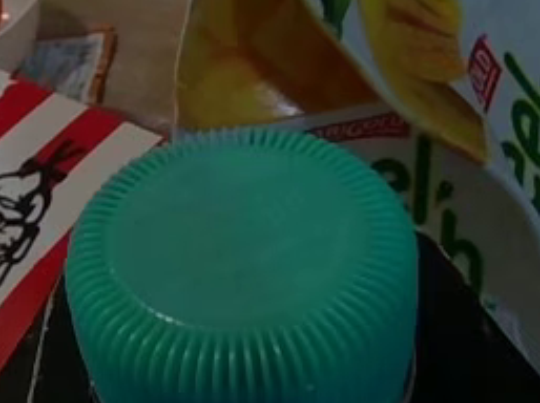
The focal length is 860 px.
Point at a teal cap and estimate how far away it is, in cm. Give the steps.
Location: (240, 267)
Endpoints: (75, 330), (414, 293)
Apparent span = √((414 − 75)² + (330 − 293)²) = 341 px
Real span ≈ 2.7 cm
Distance = focal length × real span / apparent span = 860 × 2.7 / 341 = 6.8 cm
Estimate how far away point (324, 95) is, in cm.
12.7
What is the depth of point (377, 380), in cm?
6.3
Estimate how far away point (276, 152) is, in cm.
8.0
